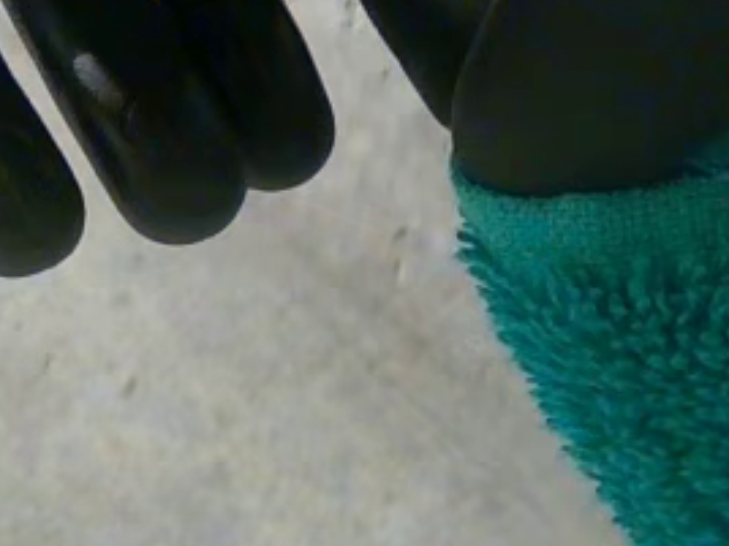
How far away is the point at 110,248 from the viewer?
74.7 cm

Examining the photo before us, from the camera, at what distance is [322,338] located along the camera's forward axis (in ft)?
2.456

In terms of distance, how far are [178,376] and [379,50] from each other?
28.7cm

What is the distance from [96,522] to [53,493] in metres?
0.035

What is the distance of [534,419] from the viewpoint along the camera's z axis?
75.1 centimetres

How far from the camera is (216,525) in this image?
71.0cm

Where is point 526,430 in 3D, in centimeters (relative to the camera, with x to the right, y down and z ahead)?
(11.0, 10.9, 74.8)

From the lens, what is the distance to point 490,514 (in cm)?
73.2

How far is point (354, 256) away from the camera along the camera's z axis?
766 millimetres

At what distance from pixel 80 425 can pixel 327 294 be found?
193 millimetres

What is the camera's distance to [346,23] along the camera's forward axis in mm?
809

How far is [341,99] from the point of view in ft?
2.604

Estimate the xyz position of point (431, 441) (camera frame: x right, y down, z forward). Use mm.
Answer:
(44, 115, 740)

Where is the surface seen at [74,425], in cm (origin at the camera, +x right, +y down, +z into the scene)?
(-19.7, 10.3, 71.5)

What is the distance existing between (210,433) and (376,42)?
31.7 centimetres

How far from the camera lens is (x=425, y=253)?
0.771m
